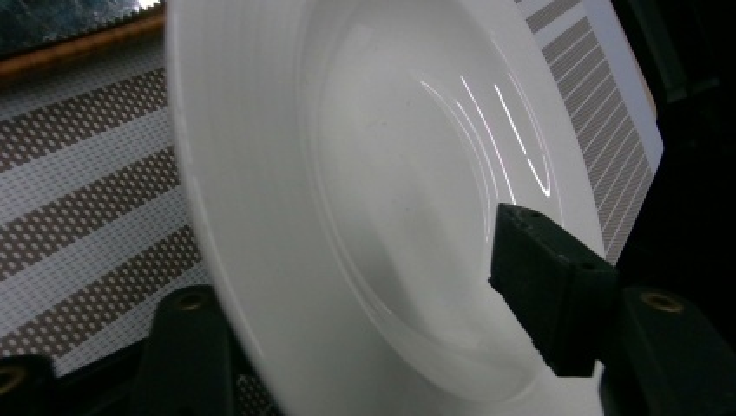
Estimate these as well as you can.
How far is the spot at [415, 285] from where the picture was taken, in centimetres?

~13.7 centimetres.

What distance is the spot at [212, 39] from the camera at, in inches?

~2.5 inches.

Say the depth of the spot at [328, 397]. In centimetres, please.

~6.4 centimetres.

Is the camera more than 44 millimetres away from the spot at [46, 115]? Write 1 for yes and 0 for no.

1

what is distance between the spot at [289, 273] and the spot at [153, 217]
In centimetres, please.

~6.4 centimetres.

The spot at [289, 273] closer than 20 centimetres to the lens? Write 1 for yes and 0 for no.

1

